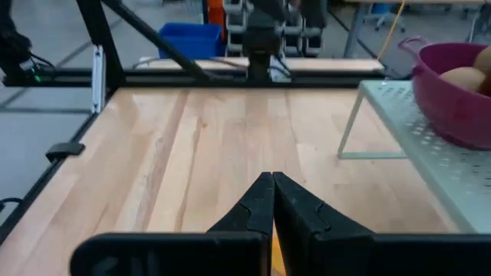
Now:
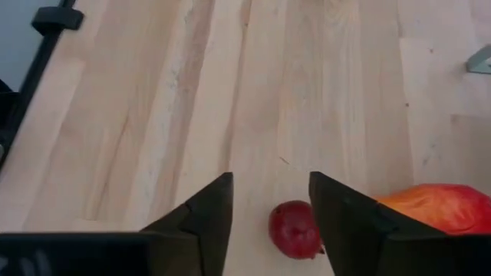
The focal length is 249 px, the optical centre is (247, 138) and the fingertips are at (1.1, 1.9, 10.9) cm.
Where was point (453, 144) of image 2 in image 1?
[338, 202]
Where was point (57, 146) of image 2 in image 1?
[46, 233]
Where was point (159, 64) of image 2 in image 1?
[135, 171]
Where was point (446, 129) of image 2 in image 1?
[331, 193]
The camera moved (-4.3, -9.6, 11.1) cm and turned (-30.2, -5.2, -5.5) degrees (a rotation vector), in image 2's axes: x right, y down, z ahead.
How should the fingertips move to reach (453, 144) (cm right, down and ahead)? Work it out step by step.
Match in image 1: (338, 202)
Lens distortion: small
With the camera's turn undone = (338, 202) rotated by (30.2, 5.2, 5.5) degrees = (364, 78)
Disparity in x = 364 - 453 = -89 px
Pixels from centre = 364 - 247 = 117 px
Depth = (focal length * move right - pixels from centre * move ahead) / disparity = (249 * (-4.3) - 117 * 11.1) / (-89) = (-1070.7 - 1298.7) / (-89) = -2369.4 / (-89) = 26.6 cm
Right of the camera: about 22.4 cm
Down from the camera: about 0.6 cm
Offset = (right, down, depth) - fingertips = (22.4, 0.6, 26.6) - (1.1, 1.9, 10.9) = (21.3, -1.3, 15.7) cm
Between the fingers? no
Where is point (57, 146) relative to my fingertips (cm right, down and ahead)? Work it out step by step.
Match in image 1: (46, 233)
Lens distortion: small
With the camera's turn undone = (46, 233) rotated by (30.2, 5.2, 5.5) degrees = (86, 79)
Disparity in y = 79 - 146 = -67 px
Pixels from centre = 79 - 138 = -59 px
Depth = (focal length * move down - pixels from centre * move ahead) / disparity = (249 * (-9.6) - (-59) * 11.1) / (-67) = (-2390.4 - (-654.9)) / (-67) = -1735.5 / (-67) = 25.9 cm
Right of the camera: about -19.9 cm
Down from the camera: about 0.9 cm
Offset = (right, down, depth) - fingertips = (-19.9, 0.9, 25.9) - (1.1, 1.9, 10.9) = (-21.0, -1.0, 15.0) cm
Between the fingers? no
